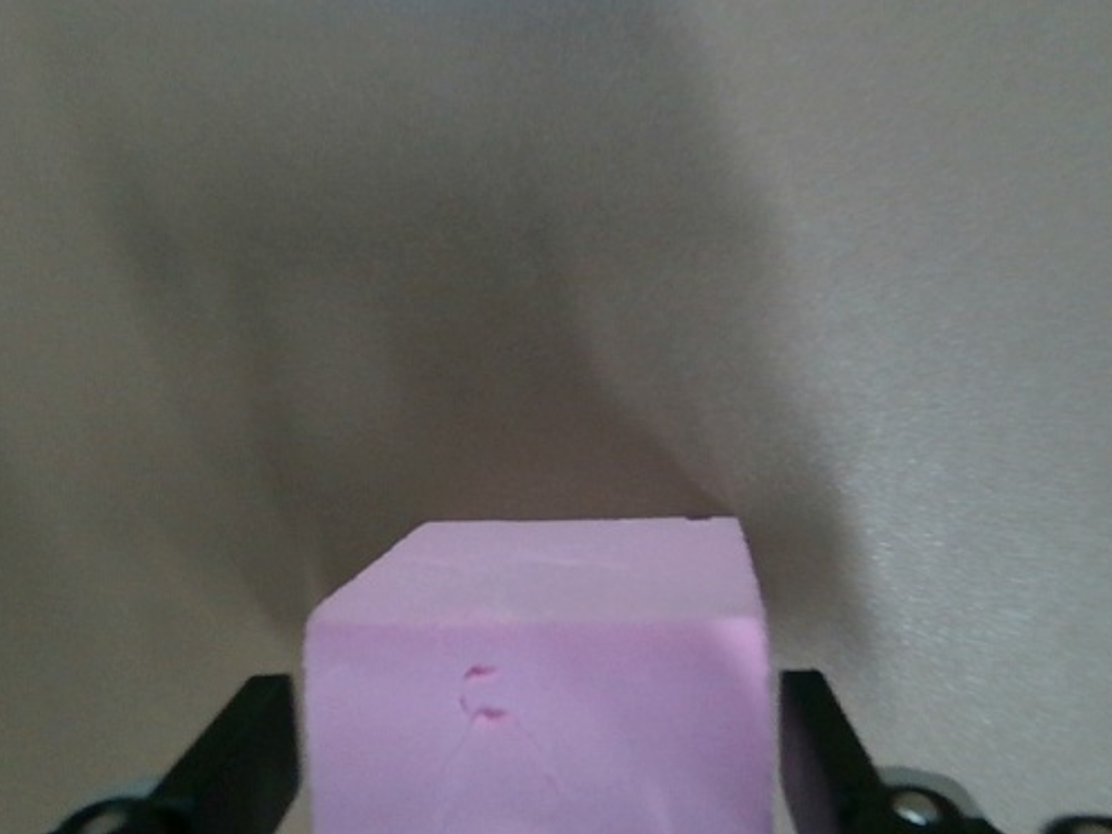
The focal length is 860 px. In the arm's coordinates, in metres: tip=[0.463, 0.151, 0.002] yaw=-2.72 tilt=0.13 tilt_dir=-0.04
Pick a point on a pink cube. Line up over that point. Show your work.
Pink cube: pixel (541, 719)
Spot straight below the gripper: (539, 690)
Error right in the image ≈ 0.010 m
Error up in the image ≈ 0.019 m (as if seen from straight overhead; perspective puts the point's pixel below the landing spot)
Image right, in the arm's axes = (cos(yaw), sin(yaw)) = (cos(-2.72), sin(-2.72)) = (-0.912, -0.409)
Image up, in the arm's axes = (-sin(yaw), cos(yaw)) = (0.409, -0.912)
Move = error right × image right + error up × image up = 0.010 × (-0.912, -0.409) + 0.019 × (0.409, -0.912) = (-0.001, -0.021) m
New position = tip + move = (0.463, 0.151) + (-0.001, -0.021) = (0.462, 0.130) m
Distance to move = √((-0.001)² + (-0.021)²) = 0.021 m
Lined up before moving (within 0.02 m)? 0.021 ≥ 0.02, so no
